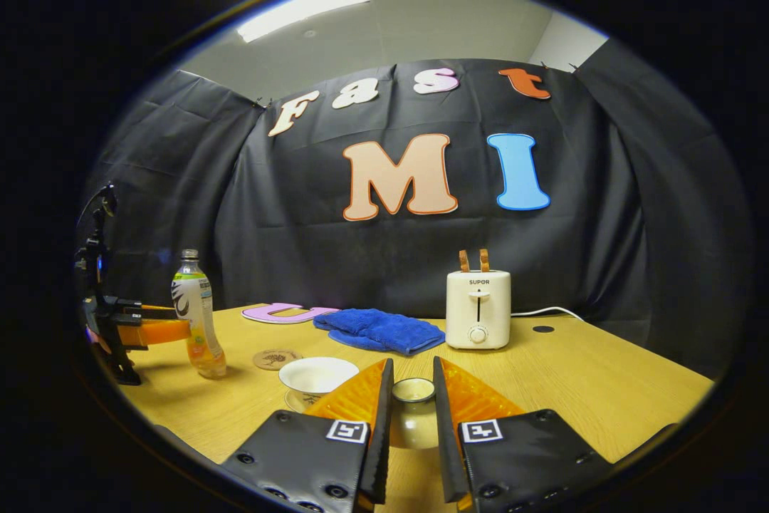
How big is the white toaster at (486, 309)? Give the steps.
True size: about 12.3 cm
Endpoints: (446, 309), (510, 309)
Size in the image = 510 - 446 = 64 px
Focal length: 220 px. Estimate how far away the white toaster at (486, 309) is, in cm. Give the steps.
Distance = focal length * true size / size in the image = 220 * 12.3 / 64 = 42.3 cm
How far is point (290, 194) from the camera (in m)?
0.845
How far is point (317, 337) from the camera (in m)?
0.495
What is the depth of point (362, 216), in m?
0.737
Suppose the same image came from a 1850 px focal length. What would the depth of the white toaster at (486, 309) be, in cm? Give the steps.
Distance = focal length * true size / size in the image = 1850 * 12.3 / 64 = 355.5 cm
